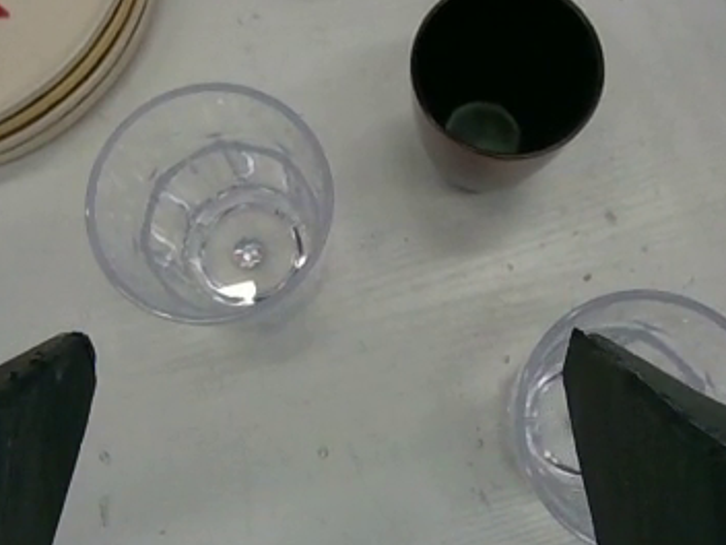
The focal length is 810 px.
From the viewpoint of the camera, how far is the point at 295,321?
34.8 centimetres

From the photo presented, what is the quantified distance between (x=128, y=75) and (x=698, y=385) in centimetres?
28.9

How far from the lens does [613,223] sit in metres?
0.35

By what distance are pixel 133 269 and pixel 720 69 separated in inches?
10.81

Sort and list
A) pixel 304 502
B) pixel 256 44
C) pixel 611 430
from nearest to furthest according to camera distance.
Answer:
pixel 611 430, pixel 304 502, pixel 256 44

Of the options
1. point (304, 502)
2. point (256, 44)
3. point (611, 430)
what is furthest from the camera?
point (256, 44)

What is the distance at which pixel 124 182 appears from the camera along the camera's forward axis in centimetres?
31.4

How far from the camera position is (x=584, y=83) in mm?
284

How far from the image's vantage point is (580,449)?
0.474 feet

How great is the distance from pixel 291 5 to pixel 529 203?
5.71 inches

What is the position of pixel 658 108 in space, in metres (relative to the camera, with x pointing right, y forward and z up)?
(0.134, 0.360, 0.074)

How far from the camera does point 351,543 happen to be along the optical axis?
0.33 m

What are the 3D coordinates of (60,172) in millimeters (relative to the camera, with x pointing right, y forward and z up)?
(-138, 366, 46)

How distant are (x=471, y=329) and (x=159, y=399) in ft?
0.45

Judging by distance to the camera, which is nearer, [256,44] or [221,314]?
[221,314]

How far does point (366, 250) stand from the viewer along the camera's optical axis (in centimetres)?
35.4

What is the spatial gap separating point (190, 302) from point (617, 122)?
0.674 ft

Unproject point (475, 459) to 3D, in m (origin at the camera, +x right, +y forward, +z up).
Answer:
(0.047, 0.335, -0.078)

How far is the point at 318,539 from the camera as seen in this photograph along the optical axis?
0.33m

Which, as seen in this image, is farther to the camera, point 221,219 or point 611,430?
point 221,219

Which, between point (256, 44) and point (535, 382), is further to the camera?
point (256, 44)

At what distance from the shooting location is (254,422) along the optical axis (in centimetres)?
34.2

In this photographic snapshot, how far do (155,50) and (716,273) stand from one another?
10.74 inches
